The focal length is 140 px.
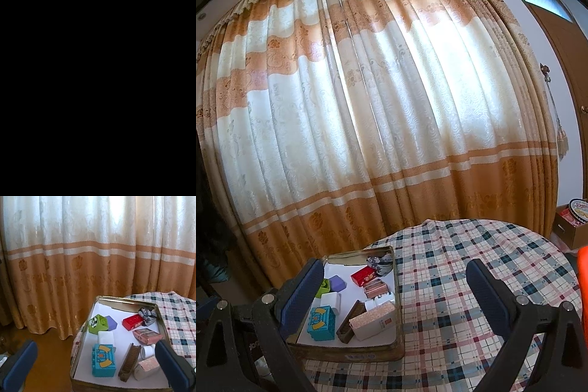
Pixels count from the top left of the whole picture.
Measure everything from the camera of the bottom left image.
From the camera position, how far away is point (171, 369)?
2.91 inches

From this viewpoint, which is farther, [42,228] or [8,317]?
[8,317]

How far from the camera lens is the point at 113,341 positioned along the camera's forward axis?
0.305 m

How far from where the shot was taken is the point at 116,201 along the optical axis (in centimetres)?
58.5

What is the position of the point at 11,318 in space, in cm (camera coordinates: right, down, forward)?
(-82.4, 22.9, 115.7)

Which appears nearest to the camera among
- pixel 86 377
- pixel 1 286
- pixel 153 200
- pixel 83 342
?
pixel 86 377

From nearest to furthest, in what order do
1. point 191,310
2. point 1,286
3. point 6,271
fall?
point 191,310 < point 6,271 < point 1,286

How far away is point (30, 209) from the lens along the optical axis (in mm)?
691

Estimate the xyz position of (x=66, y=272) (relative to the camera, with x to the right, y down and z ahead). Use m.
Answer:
(-0.181, -0.127, 0.796)

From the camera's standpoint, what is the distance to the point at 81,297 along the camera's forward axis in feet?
2.929

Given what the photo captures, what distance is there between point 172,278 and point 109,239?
379 millimetres

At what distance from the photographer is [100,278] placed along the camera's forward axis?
773mm

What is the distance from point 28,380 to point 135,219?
1182mm

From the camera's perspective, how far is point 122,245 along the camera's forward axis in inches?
27.44

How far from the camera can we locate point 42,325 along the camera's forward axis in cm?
109.2

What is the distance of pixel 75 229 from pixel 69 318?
0.604m

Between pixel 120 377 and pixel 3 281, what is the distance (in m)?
1.069

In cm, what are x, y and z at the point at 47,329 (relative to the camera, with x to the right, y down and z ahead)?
(-43.8, 30.4, 115.1)

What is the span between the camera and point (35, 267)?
2.891 feet

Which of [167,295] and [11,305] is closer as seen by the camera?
[167,295]

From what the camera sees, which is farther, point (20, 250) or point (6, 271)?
point (6, 271)

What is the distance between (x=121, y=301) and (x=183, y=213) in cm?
53.6

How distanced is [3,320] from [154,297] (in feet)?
4.291
